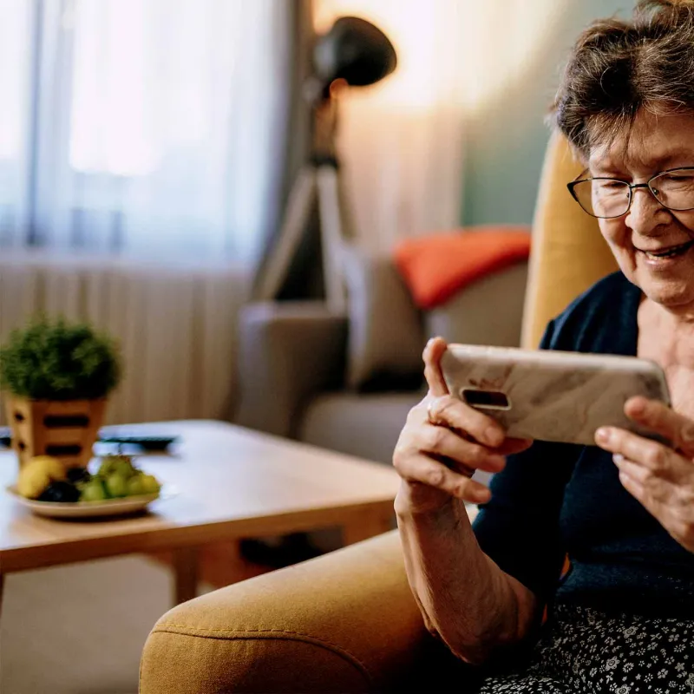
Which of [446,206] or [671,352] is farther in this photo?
[446,206]

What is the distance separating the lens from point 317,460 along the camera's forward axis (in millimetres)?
1617

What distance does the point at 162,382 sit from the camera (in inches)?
121

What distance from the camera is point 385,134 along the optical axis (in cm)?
345

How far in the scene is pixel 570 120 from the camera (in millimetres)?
912

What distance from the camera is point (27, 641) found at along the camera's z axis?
68.8 inches

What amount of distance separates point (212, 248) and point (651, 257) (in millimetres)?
2376

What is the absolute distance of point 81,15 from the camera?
275 cm

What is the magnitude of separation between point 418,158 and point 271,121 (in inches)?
24.1

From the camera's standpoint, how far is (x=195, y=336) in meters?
3.14

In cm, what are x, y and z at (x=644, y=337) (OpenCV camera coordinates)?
(31, -1, 97)

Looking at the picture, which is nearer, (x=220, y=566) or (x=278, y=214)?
(x=220, y=566)

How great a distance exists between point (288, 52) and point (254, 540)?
1699 mm

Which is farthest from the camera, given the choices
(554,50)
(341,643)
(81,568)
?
(554,50)

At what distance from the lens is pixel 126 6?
2.82m

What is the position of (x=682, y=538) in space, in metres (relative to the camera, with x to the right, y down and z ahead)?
(0.23, 0.13, 0.65)

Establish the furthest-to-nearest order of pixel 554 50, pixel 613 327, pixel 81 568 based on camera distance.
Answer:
pixel 554 50 > pixel 81 568 > pixel 613 327

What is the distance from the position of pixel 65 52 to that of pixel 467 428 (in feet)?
7.93

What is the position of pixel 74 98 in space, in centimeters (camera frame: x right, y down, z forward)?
(-82, -74, 275)

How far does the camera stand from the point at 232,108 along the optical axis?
3092 millimetres

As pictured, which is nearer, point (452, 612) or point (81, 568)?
point (452, 612)

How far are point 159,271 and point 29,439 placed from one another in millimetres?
1707

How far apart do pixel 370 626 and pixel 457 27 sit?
301cm
